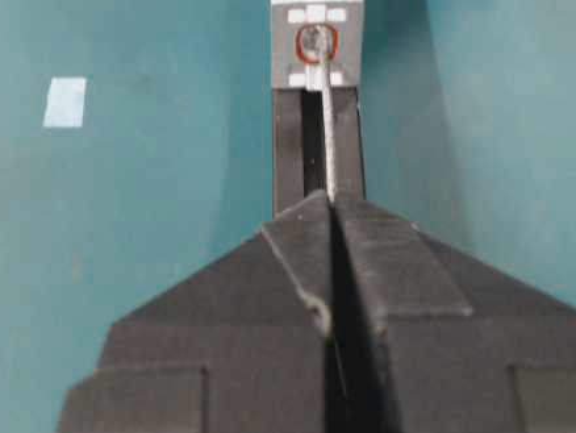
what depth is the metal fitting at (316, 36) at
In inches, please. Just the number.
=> 7.2
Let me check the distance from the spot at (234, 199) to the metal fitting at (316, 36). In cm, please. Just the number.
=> 5.9
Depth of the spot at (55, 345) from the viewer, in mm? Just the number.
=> 205
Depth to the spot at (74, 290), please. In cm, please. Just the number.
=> 21.2
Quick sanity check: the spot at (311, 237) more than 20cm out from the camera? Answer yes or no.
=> no
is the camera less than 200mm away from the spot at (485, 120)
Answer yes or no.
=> no
